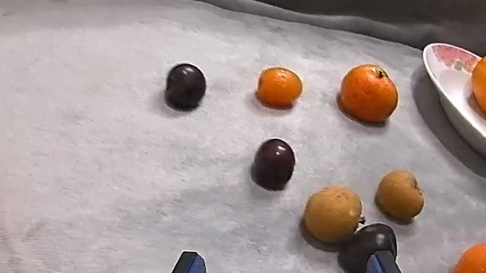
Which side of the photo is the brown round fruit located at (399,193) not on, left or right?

left

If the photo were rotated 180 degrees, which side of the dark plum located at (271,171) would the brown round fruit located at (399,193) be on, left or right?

left

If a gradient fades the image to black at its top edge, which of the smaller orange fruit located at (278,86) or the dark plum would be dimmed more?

the smaller orange fruit

